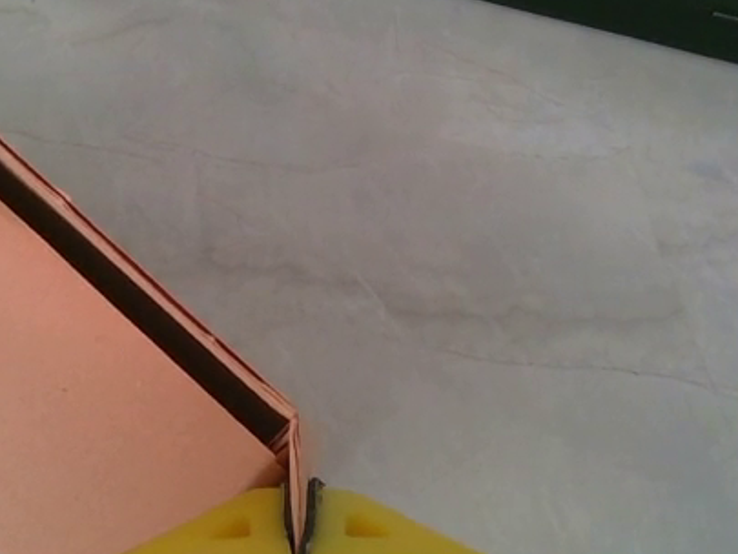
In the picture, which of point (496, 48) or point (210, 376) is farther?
point (496, 48)

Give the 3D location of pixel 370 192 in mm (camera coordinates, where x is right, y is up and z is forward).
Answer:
(0, 29, 249)

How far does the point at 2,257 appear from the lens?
112 millimetres

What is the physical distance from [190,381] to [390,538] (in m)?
0.044

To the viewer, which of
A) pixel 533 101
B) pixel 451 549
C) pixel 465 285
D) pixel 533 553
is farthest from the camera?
pixel 533 101

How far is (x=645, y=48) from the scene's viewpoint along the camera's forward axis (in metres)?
0.273

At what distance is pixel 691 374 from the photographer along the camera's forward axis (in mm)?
227

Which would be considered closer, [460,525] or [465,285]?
[460,525]

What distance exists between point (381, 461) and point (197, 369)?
11.1cm

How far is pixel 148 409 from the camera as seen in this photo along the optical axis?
0.106 metres

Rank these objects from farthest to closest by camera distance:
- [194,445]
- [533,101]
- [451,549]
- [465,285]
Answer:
1. [533,101]
2. [465,285]
3. [194,445]
4. [451,549]

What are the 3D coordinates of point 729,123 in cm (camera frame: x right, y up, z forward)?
(12.5, 5.4, 26.1)

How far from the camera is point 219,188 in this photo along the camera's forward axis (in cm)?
24.8

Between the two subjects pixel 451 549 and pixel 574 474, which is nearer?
pixel 451 549

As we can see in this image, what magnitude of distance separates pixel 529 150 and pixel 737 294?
0.080m

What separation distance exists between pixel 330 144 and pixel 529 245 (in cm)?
7.7

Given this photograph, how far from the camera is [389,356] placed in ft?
0.744

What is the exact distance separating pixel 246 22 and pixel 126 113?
60mm

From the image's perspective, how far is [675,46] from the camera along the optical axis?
0.271 meters

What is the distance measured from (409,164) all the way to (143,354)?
161 mm

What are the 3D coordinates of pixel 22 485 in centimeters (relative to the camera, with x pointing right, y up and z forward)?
(-5.1, -3.1, 10.2)

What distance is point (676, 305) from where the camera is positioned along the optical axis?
235 millimetres

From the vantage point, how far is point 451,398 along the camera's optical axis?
0.729ft
